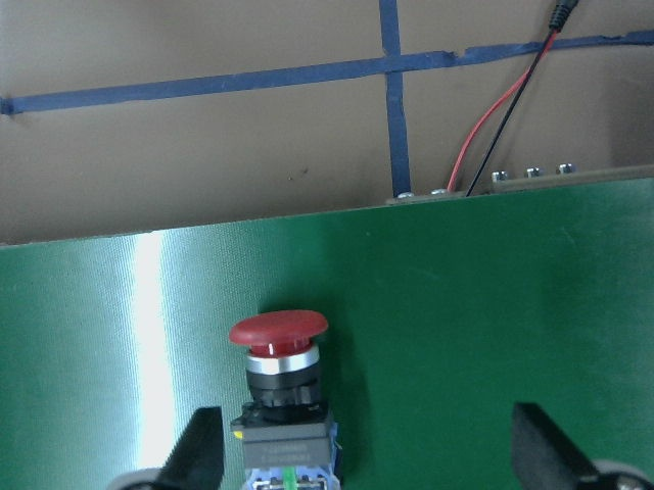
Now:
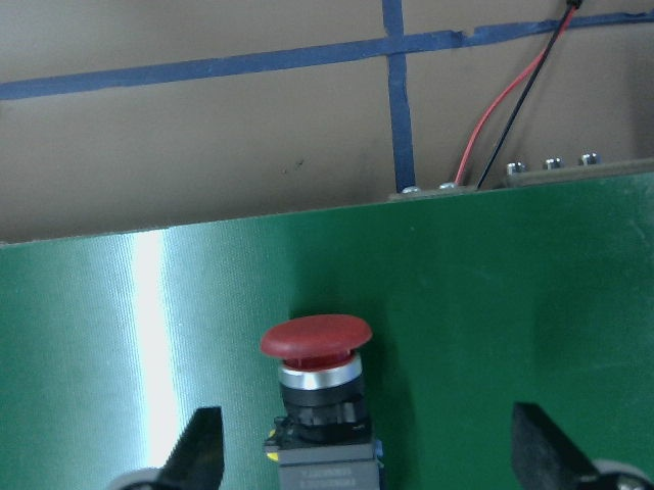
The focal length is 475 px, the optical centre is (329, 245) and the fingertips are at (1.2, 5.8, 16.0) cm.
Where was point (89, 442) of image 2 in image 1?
[77, 425]
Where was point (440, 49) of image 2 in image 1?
[434, 68]
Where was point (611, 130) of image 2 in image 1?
[590, 141]
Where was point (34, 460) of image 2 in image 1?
[27, 443]
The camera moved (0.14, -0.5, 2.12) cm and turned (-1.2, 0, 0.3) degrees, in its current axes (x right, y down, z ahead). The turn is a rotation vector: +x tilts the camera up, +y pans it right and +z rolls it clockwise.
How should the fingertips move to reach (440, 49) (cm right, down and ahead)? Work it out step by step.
Match in image 1: (434, 68)
Lens distortion: small
Corrected for the turn = (434, 68) rotated by (1.2, 0, -0.3) degrees = (434, 56)
Shift in y = 56 − 49 = 7 px, too small to triangulate
Depth by eye ≈ 25.2 cm
Right of the camera = (x − centre x) × depth / focal length = (440 − 329) × 25.2 / 475 = 5.9 cm
Down from the camera = (y − centre y) × depth / focal length = (49 − 245) × 25.2 / 475 = -10.4 cm
From the fingertips = (right, down, depth) − fingertips = (5.9, -10.4, 25.2) − (1.2, 5.8, 16.0) = (4.7, -16.2, 9.2) cm
Between the fingers? no
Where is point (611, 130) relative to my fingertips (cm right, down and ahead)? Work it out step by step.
Match in image 1: (590, 141)
Lens distortion: small
Corrected for the turn = (590, 141) rotated by (1.2, 0, -0.3) degrees = (591, 129)
Shift in x = 591 − 611 = -20 px
Pixels from centre = 591 − 329 = 262 px
Depth = (focal length × move right − pixels from centre × move ahead) / shift = (475 × 0.14 − 262 × 2.12) / (-20) = (66.5 − 555.44) / (-20) = -488.94 / (-20) = 24.4 cm
Right of the camera = (x − centre x) × depth / focal length = (611 − 329) × 24.4 / 475 = 14.5 cm
Down from the camera = (y − centre y) × depth / focal length = (130 − 245) × 24.4 / 475 = -5.9 cm
From the fingertips = (right, down, depth) − fingertips = (14.5, -5.9, 24.4) − (1.2, 5.8, 16.0) = (13.3, -11.7, 8.4) cm
Between the fingers? no
